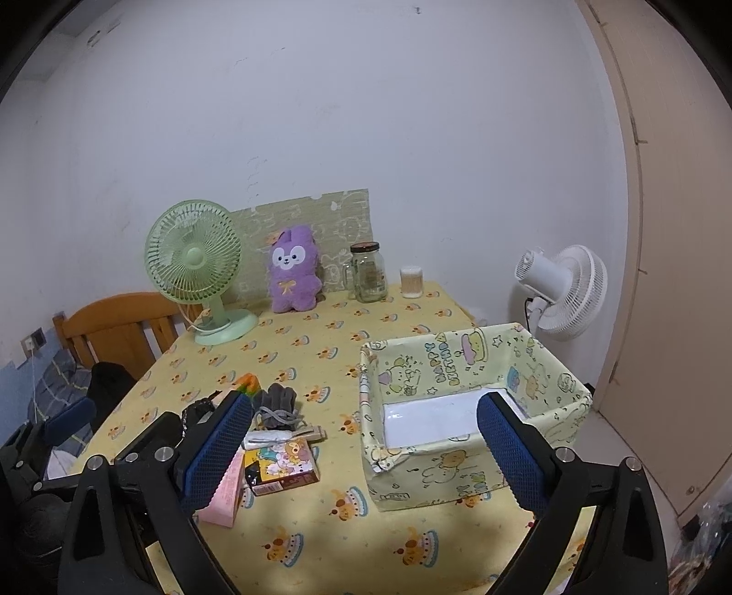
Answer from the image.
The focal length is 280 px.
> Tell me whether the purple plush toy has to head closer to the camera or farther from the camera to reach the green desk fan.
closer
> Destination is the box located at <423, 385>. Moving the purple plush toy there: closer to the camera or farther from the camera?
closer
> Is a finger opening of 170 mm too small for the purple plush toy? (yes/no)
no
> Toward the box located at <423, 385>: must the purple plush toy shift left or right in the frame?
right
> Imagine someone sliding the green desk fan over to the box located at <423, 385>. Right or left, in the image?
right
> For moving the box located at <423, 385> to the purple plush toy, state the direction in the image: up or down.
up
